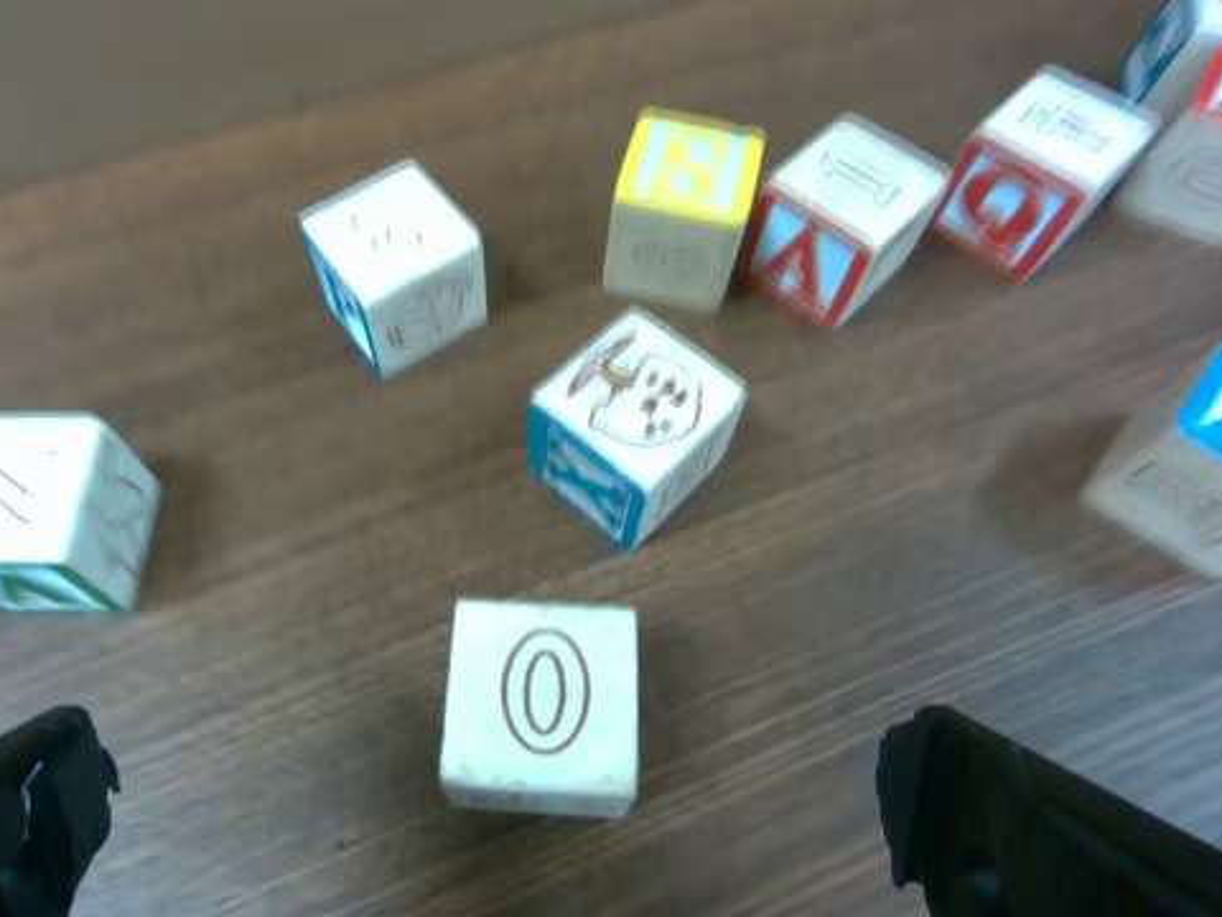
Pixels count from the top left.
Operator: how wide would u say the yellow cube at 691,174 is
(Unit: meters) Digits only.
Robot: 0.028
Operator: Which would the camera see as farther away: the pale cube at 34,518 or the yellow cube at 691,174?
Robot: yellow cube
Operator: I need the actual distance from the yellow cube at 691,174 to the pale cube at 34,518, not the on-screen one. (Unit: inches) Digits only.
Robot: 6.0
